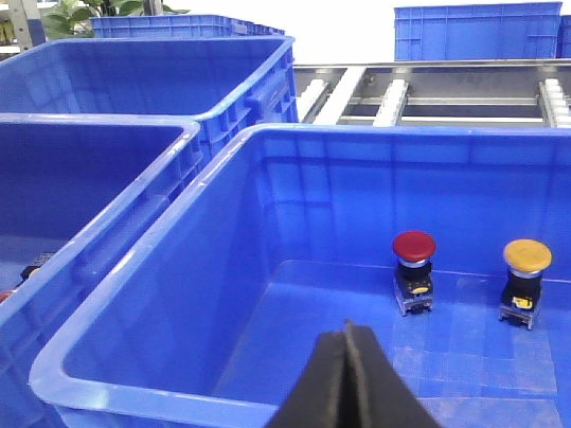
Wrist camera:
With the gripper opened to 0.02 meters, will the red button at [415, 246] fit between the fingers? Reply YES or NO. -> NO.
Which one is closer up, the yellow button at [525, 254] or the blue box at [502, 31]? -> The yellow button.
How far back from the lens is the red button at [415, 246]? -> 0.464 meters.
